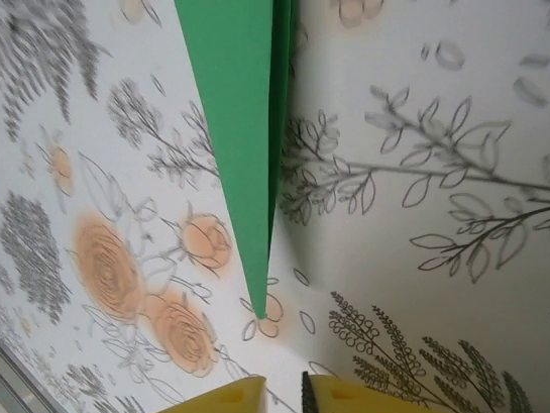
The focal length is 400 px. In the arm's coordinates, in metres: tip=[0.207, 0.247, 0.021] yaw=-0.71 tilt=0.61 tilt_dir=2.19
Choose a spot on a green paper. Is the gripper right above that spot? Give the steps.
Green paper: at (237, 39)
Going straight down, the gripper lands at: (312, 366)
Offset right in the image: about -0.011 m
Offset up in the image: about 0.077 m
Image right, in the arm's axes = (cos(yaw), sin(yaw)) = (cos(-0.71), sin(-0.71)) = (0.758, -0.652)
Image up, in the arm's axes = (-sin(yaw), cos(yaw)) = (0.652, 0.758)
Move = offset right * image right + offset up * image up = -0.011 * (0.758, -0.652) + 0.077 * (0.652, 0.758) = (0.042, 0.066) m
Goal = tip + move = (0.207, 0.247) + (0.042, 0.066) = (0.249, 0.313) m
Distance to move = sqrt(0.042^2 + 0.066^2) = 0.078 m
Lined up (within 0.02 m)? 0.078 >= 0.02, so no
